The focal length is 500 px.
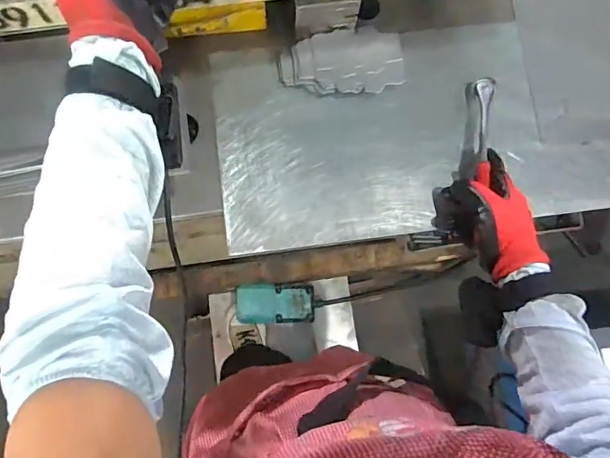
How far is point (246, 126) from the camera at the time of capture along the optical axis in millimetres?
632

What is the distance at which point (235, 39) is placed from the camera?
0.647 meters

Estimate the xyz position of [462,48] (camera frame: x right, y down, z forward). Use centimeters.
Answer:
(20.7, -23.6, 66.1)

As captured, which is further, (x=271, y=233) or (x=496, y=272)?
(x=271, y=233)

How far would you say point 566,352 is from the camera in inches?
17.68

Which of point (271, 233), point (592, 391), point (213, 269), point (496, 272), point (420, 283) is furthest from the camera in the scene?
point (420, 283)

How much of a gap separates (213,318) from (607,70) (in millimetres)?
1084

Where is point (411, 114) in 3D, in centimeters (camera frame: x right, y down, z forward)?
(13.5, -14.6, 64.1)

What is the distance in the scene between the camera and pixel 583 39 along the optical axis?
25.93 inches

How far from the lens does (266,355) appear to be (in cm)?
133.3

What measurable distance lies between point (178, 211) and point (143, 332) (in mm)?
300

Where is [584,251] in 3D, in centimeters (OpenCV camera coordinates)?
(101.9, 8.1, 184.6)

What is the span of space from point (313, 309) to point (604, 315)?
122.9 cm

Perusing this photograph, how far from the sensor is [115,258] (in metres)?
0.319

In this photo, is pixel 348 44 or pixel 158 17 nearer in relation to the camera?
pixel 158 17

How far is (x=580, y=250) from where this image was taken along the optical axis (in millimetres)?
1849

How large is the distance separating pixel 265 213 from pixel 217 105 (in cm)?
15.2

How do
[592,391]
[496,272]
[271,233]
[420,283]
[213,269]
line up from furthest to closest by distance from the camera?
1. [420,283]
2. [213,269]
3. [271,233]
4. [496,272]
5. [592,391]

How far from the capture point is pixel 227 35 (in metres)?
0.647

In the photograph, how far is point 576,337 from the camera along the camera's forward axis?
1.498 feet

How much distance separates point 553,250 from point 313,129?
1.580m

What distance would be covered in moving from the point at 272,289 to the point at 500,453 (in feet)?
3.544

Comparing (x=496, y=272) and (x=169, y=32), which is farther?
(x=169, y=32)
